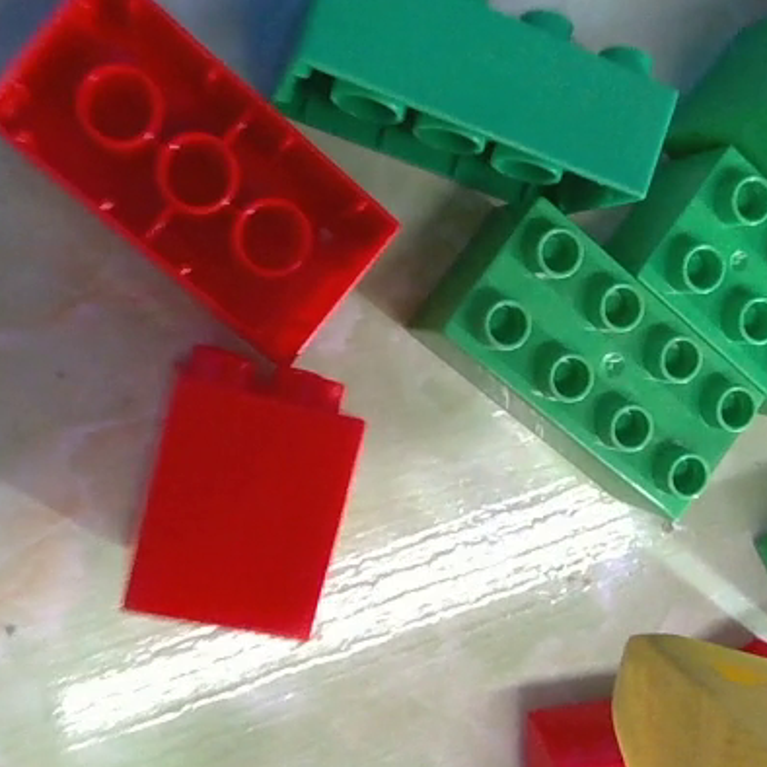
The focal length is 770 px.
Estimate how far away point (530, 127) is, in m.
0.124
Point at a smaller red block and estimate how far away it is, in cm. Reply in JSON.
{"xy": [244, 491], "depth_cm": 12.1}
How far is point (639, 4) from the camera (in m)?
0.158
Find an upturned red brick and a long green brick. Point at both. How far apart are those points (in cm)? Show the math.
Upturned red brick: at (189, 156), depth: about 12.6 cm
Long green brick: at (477, 74), depth: about 12.1 cm
Difference across the image: about 4.8 cm
Depth difference = 12.6 - 12.1 = 0.5 cm
Total distance = sqrt(difference across the image^2 + depth difference^2) = sqrt(4.8^2 + 0.5^2) = 4.8 cm
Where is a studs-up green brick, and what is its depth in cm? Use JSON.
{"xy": [608, 357], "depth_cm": 14.3}
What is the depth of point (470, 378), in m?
0.158
